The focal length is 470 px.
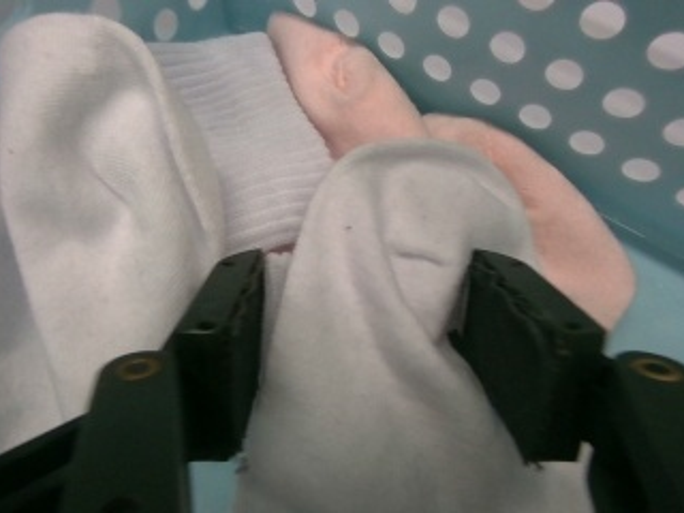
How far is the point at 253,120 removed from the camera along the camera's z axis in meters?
0.122

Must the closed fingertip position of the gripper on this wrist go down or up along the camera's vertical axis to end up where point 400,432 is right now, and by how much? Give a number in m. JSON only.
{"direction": "down", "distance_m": 0.023}

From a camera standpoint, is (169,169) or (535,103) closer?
(169,169)

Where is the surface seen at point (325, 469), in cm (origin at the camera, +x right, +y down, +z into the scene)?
(-0.3, 3.7, 8.0)

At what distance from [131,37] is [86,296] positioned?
5.3cm

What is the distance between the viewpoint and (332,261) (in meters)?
0.090

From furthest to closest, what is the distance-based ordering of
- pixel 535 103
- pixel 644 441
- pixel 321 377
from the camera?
1. pixel 535 103
2. pixel 321 377
3. pixel 644 441

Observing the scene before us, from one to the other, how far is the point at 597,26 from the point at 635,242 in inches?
2.60

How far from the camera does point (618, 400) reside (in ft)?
0.210

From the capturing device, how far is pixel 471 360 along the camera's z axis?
92 millimetres

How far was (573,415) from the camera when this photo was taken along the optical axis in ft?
0.234

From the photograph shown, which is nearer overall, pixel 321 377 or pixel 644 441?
pixel 644 441

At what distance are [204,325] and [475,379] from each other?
2.03 inches

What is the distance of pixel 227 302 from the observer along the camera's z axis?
76 mm

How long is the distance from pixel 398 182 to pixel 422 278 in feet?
0.068

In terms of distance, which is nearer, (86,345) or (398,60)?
(86,345)

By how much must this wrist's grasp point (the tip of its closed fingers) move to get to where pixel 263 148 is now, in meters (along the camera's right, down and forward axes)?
(-0.025, -0.036, 0.004)

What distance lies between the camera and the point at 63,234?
96mm

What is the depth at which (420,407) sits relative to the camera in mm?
83

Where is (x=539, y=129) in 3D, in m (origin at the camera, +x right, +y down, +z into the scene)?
(0.054, -0.035, 0.128)

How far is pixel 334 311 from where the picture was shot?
87 mm

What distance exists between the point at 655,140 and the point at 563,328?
71 mm

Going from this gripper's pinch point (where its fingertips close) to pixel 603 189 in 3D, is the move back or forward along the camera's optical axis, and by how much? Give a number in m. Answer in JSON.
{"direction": "forward", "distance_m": 0.019}

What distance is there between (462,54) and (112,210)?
95 millimetres

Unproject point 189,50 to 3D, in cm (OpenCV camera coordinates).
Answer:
(-4.3, -5.7, 12.7)

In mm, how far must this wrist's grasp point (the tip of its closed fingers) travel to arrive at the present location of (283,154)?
40

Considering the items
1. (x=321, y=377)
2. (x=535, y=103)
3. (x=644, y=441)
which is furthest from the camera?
(x=535, y=103)
